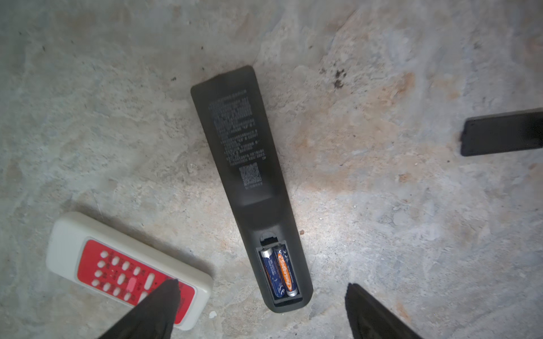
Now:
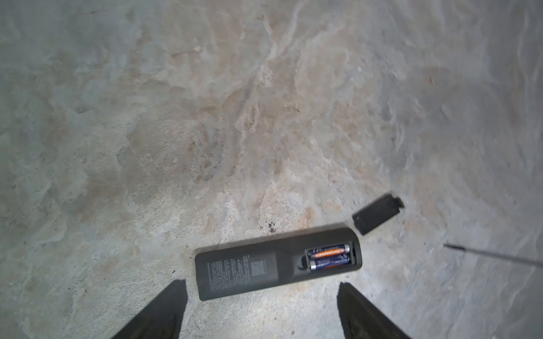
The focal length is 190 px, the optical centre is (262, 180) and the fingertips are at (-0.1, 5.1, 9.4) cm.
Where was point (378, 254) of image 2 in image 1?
[464, 192]
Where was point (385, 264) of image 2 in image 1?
[464, 210]
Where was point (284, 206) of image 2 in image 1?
[374, 52]
